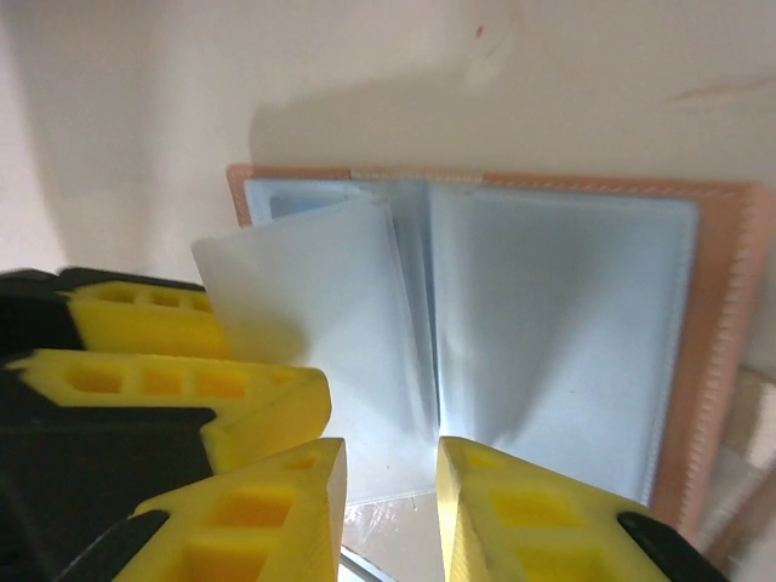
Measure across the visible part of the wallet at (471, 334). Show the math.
Actual span ≈ 12.3 cm
Opposite edges: (213, 307), (737, 362)
Span in the image = sqrt((737 - 213)^2 + (362 - 307)^2) = 527 px
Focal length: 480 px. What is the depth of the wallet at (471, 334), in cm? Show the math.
Distance = focal length * actual span / span in the image = 480 * 12.3 / 527 = 11.2 cm
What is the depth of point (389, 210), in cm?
12.9
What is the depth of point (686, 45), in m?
0.087
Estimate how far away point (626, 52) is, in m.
0.093
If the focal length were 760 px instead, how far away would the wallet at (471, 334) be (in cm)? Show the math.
Distance = focal length * actual span / span in the image = 760 * 12.3 / 527 = 17.7 cm
